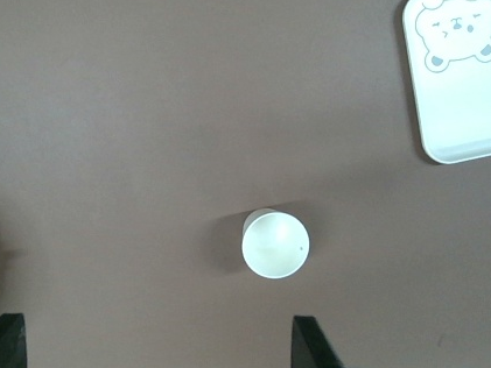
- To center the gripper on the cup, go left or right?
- right
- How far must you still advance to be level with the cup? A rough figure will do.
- roughly 14 inches
